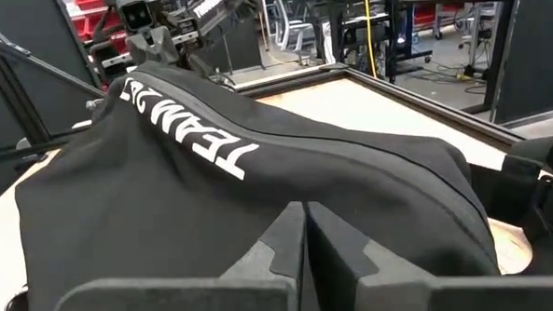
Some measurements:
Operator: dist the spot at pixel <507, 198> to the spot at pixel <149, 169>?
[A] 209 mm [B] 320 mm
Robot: B
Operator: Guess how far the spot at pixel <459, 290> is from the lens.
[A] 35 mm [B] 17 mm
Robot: A
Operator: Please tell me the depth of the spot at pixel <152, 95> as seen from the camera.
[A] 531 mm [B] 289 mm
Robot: B
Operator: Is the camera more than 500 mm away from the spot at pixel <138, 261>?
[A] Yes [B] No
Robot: B
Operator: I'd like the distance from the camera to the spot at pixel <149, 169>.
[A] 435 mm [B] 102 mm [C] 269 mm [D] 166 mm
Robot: C
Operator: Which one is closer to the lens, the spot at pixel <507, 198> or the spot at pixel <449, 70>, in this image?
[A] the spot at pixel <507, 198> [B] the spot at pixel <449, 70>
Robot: A
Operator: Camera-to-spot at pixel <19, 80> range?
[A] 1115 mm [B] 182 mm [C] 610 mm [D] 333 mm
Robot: C
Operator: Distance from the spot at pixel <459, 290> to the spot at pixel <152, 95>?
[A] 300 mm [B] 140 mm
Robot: A
